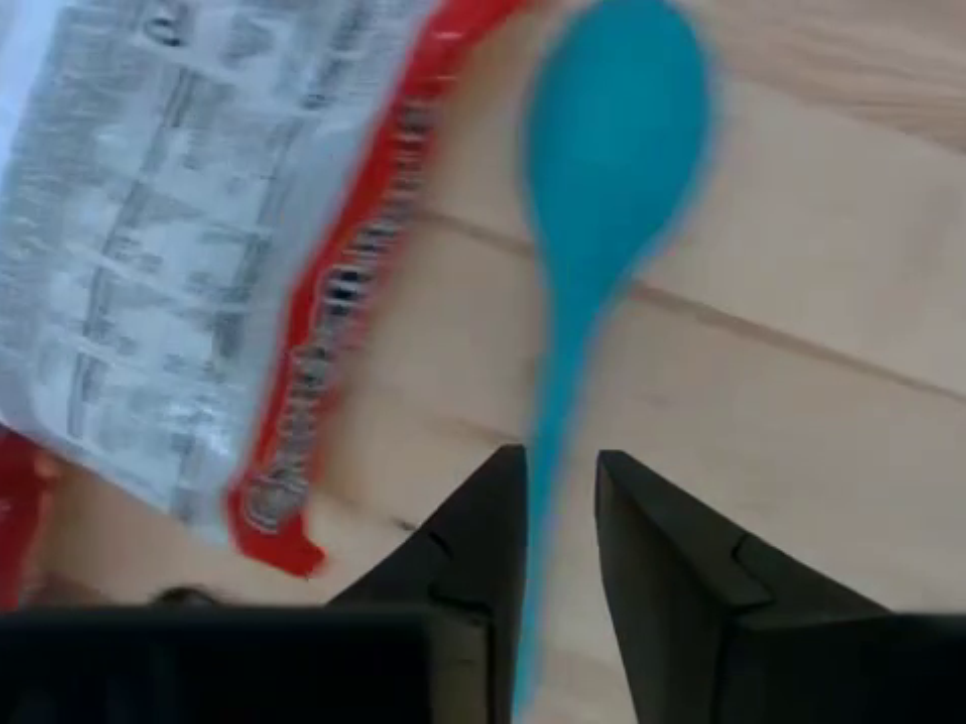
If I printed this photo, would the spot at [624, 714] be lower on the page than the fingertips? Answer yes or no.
Yes
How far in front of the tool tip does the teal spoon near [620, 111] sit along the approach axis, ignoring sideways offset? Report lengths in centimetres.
4.2 centimetres
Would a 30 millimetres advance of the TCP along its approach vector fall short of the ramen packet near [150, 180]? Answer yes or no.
No
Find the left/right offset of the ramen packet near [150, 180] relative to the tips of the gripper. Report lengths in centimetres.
Left by 6.8 centimetres
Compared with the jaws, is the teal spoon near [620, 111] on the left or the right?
Right
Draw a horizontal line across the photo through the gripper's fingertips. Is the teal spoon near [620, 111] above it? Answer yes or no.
Yes
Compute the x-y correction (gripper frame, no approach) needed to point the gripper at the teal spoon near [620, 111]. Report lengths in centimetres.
Right by 1.3 centimetres / up by 5.7 centimetres
